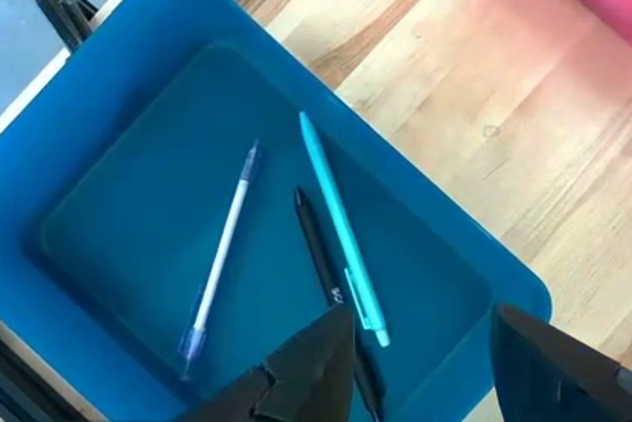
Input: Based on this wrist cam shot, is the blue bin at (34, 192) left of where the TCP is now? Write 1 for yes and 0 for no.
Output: 1
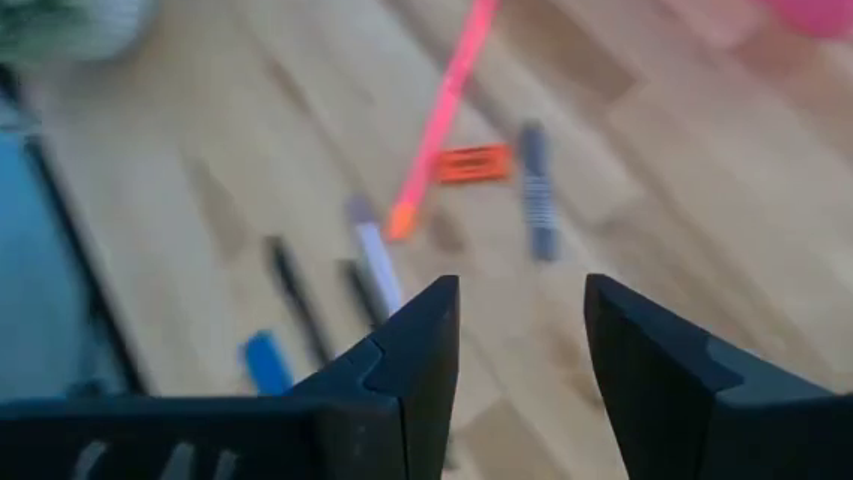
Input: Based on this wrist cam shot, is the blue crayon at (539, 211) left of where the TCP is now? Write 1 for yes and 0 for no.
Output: 0
